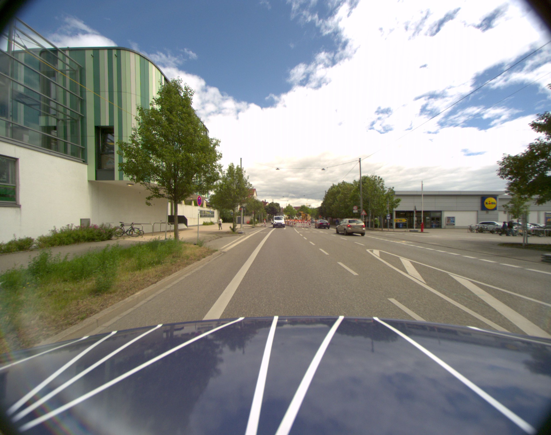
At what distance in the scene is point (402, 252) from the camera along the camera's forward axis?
931cm

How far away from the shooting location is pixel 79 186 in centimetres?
1109

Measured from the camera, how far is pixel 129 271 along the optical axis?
5503 mm

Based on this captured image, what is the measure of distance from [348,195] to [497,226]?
20638 mm

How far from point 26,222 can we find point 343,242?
16255 millimetres

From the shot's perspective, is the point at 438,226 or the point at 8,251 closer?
the point at 8,251

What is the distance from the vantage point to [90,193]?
38.3ft

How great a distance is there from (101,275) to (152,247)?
3.45 meters

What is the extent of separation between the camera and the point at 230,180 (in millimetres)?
18842

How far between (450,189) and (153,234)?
150 ft

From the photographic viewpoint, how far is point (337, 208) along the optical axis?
1513 inches

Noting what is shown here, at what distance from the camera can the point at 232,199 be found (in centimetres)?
1841

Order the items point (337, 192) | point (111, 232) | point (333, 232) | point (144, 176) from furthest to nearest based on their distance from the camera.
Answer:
1. point (337, 192)
2. point (333, 232)
3. point (111, 232)
4. point (144, 176)

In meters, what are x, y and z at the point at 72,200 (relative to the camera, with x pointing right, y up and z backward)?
(-11.29, 1.04, -10.72)

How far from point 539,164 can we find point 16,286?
73.7ft

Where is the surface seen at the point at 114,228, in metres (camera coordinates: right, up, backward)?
(-11.09, -0.62, -13.23)

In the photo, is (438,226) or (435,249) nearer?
(435,249)

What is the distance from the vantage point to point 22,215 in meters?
8.63

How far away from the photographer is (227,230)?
24.0m

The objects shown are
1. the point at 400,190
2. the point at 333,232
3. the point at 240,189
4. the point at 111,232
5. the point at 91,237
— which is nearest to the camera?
the point at 91,237

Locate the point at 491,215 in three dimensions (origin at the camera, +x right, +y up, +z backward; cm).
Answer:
(3932, 73, -3537)

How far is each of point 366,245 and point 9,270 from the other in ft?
47.4

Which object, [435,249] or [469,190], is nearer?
[435,249]
